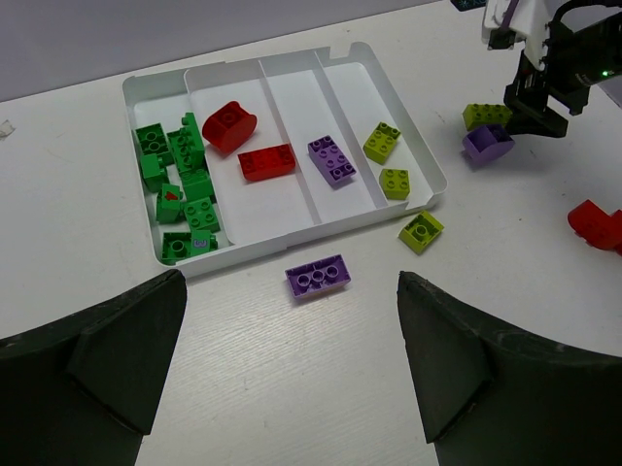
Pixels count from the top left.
Prompt: If the purple brick seen at (327, 274) were stacked directly on top of the green lego seen at (424, 228), which way would the purple brick seen at (327, 274) have to shift sideways in the image: right or left?
Response: right

Prompt: In a frame centered on the purple brick seen at (327, 274) with image x pointing right, is the x coordinate of the green lego seen at (424, 228) negative or positive?
Response: positive

